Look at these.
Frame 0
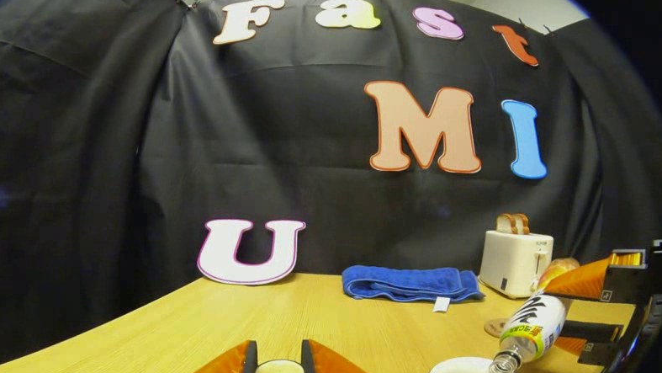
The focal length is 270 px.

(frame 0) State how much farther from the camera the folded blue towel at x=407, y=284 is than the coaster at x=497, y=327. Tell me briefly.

Looks like 23.9 centimetres.

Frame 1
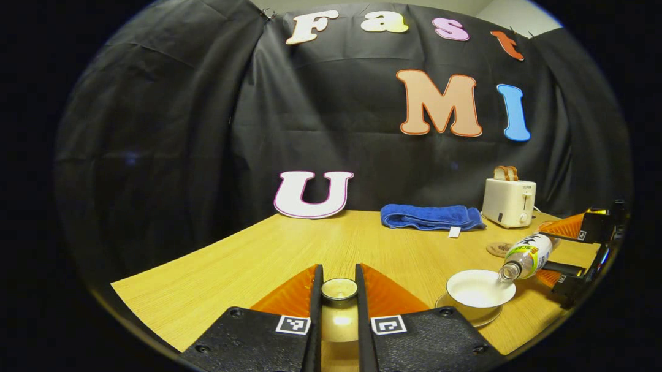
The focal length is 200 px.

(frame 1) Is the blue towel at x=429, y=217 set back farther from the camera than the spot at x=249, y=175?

No

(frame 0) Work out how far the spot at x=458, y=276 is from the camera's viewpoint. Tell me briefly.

About 65.5 centimetres.

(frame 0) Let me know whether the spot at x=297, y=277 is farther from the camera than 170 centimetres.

No

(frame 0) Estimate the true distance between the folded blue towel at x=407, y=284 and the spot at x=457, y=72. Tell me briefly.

It comes to 83.6 centimetres.

